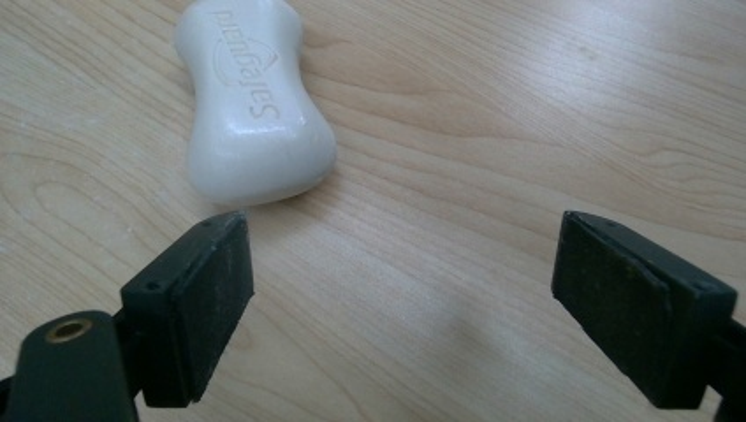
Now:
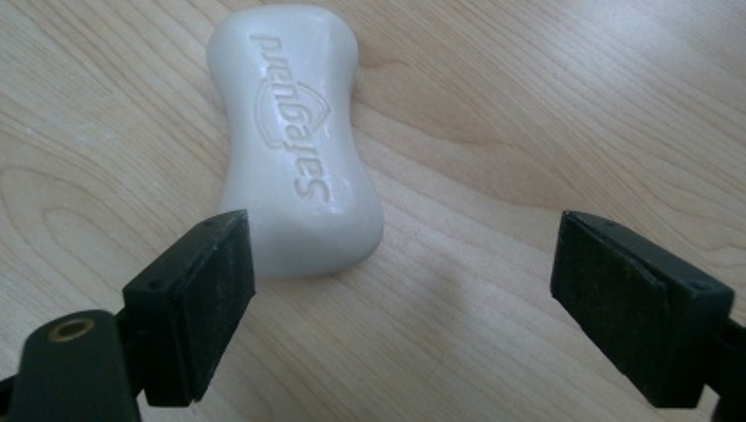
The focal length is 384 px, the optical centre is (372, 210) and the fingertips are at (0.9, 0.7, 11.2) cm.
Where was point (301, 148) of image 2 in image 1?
[254, 84]
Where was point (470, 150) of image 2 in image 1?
[413, 98]
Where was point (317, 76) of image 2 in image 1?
[264, 32]
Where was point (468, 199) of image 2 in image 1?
[417, 137]
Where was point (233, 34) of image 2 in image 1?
[192, 13]
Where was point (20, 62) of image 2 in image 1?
[16, 74]
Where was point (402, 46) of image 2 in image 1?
[343, 29]
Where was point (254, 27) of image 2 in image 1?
[209, 5]
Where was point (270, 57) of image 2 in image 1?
[223, 24]
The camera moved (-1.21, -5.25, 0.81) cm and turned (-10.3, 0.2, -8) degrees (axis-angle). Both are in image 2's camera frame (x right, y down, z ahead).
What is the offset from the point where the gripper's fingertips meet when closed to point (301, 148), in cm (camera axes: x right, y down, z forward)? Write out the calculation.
Same point in image 1: (254, 84)
Lens distortion: small
Without the rotation = (254, 84) rotated by (10.3, -0.2, 8) degrees = (268, -15)
Disparity in y = -15 − 148 = -163 px
Pixels from centre = -15 − 210 = -225 px
Depth = (focal length × move down − pixels from centre × move ahead) ÷ disparity = (384 × (-5.25) − (-225) × 0.81) ÷ (-163) = (-2016 − (-182.25)) ÷ (-163) = -1833.75 ÷ (-163) = 11.2 cm
Right of the camera = (x − centre x) × depth ÷ focal length = (301 − 372) × 11.2 ÷ 384 = -2.1 cm
Down from the camera = (y − centre y) × depth ÷ focal length = (148 − 210) × 11.2 ÷ 384 = -1.8 cm
From the fingertips = (right, down, depth) − fingertips = (-2.1, -1.8, 11.2) − (0.9, 0.7, 11.2) = (-3.0, -2.5, 0.0) cm
Between the fingers? no
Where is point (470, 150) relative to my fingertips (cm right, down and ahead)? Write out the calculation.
Same point in image 1: (413, 98)
Lens distortion: small
Without the rotation = (413, 98) rotated by (10.3, -0.2, 8) degrees = (436, 26)
Disparity in y = 26 − 150 = -124 px
Pixels from centre = 26 − 210 = -184 px
Depth = (focal length × move down − pixels from centre × move ahead) ÷ disparity = (384 × (-5.25) − (-184) × 0.81) ÷ (-124) = (-2016 − (-149.04)) ÷ (-124) = -1866.96 ÷ (-124) = 15.1 cm
Right of the camera = (x − centre x) × depth ÷ focal length = (470 − 372) × 15.1 ÷ 384 = 3.9 cm
Down from the camera = (y − centre y) × depth ÷ focal length = (150 − 210) × 15.1 ÷ 384 = -2.4 cm
From the fingertips = (right, down, depth) − fingertips = (3.9, -2.4, 15.1) − (0.9, 0.7, 11.2) = (3.0, -3.1, 3.9) cm
Between the fingers? no
